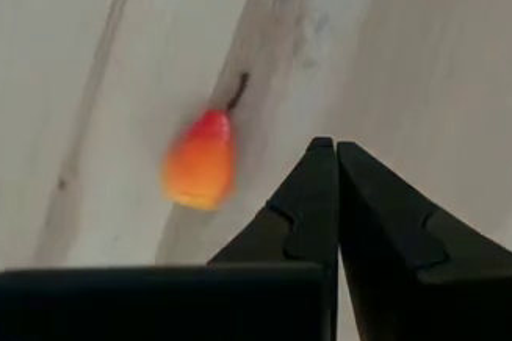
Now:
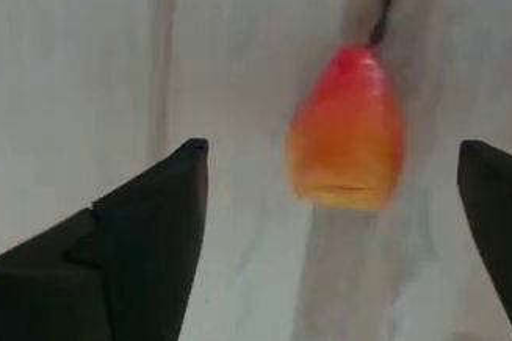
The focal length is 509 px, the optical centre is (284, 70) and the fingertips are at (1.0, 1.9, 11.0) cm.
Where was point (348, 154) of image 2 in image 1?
[199, 173]
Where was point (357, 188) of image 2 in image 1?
[201, 196]
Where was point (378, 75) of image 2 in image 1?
[227, 129]
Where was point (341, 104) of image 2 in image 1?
[201, 143]
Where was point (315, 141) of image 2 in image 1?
[181, 163]
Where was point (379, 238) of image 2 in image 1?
[212, 232]
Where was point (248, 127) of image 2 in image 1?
[141, 146]
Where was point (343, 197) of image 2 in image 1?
[192, 200]
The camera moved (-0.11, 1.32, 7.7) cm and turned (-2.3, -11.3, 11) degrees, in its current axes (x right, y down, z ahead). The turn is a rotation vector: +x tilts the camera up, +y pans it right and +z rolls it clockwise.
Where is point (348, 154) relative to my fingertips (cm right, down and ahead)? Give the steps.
Same point in image 1: (199, 173)
Lens distortion: small
Without the rotation = (199, 173) rotated by (2.3, 11.3, -11) degrees = (319, 156)
Shift in x = 319 − 348 = -29 px
Pixels from centre = 319 − 284 = 35 px
Depth = (focal length × move right − pixels from centre × move ahead) / shift = (509 × (-0.11) − 35 × 7.7) / (-29) = (-55.99 − 269.5) / (-29) = -325.49 / (-29) = 11.2 cm
Right of the camera = (x − centre x) × depth / focal length = (348 − 284) × 11.2 / 509 = 1.4 cm
Down from the camera = (y − centre y) × depth / focal length = (154 − 70) × 11.2 / 509 = 1.8 cm
From the fingertips = (right, down, depth) − fingertips = (1.4, 1.8, 11.2) − (1.0, 1.9, 11.0) = (0.4, -0.1, 0.2) cm
Would the fingertips close on that exact spot? yes
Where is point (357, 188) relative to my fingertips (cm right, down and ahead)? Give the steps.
Same point in image 1: (201, 196)
Lens distortion: small
Without the rotation = (201, 196) rotated by (2.3, 11.3, -11) degrees = (325, 177)
Shift in x = 325 − 357 = -32 px
Pixels from centre = 325 − 284 = 41 px
Depth = (focal length × move right − pixels from centre × move ahead) / shift = (509 × (-0.11) − 41 × 7.7) / (-32) = (-55.99 − 315.7) / (-32) = -371.69 / (-32) = 11.6 cm
Right of the camera = (x − centre x) × depth / focal length = (357 − 284) × 11.6 / 509 = 1.7 cm
Down from the camera = (y − centre y) × depth / focal length = (188 − 70) × 11.6 / 509 = 2.7 cm
From the fingertips = (right, down, depth) − fingertips = (1.7, 2.7, 11.6) − (1.0, 1.9, 11.0) = (0.7, 0.8, 0.6) cm
Would the fingertips close on that exact spot? yes
